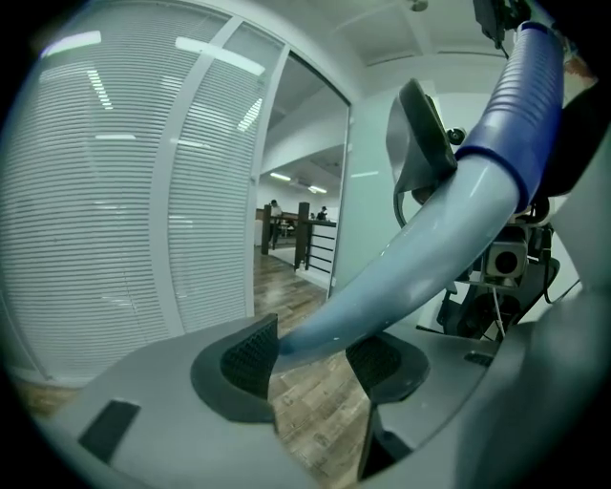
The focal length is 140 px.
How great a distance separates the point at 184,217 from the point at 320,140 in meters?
2.577

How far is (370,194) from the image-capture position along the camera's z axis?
1280 mm

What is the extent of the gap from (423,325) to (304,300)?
1.427m

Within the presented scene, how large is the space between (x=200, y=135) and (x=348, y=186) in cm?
134.4

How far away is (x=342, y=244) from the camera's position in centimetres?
154.7

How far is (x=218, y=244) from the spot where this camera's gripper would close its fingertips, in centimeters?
80.8

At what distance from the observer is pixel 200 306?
69.0 cm

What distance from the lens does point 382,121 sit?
3.543 ft

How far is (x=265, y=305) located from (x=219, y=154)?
1600 millimetres

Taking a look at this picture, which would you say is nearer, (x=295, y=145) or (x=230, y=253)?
(x=230, y=253)

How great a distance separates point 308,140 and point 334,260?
2.405 metres

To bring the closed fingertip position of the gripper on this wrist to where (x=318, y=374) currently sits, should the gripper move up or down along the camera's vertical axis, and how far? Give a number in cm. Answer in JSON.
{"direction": "down", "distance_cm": 87.5}

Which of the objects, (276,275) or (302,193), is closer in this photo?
(276,275)

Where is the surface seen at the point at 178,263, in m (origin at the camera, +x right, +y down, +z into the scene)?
(-0.677, 0.095, 0.584)

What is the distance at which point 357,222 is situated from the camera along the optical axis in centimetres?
140.6

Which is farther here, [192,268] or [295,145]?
[295,145]

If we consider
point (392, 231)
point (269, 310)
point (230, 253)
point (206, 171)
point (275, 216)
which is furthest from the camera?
point (275, 216)

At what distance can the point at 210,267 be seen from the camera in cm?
71.4

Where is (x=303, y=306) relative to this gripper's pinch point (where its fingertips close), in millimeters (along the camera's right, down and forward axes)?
(-96, 709, 1593)

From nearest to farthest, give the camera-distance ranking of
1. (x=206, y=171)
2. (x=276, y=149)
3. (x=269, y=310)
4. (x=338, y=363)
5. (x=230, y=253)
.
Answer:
(x=206, y=171), (x=230, y=253), (x=338, y=363), (x=269, y=310), (x=276, y=149)

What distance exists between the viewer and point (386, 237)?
47.55 inches

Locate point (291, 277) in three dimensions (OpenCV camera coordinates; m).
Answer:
(-0.339, 0.599, 2.579)

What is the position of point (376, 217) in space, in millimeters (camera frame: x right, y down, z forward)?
(616, -255, 1258)

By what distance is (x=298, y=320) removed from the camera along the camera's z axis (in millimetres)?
1432

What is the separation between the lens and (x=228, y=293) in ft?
2.661

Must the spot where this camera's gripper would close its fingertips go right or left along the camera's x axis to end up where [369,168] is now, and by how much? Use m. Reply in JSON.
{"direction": "right", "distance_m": 0.575}

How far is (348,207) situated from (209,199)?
1.249m
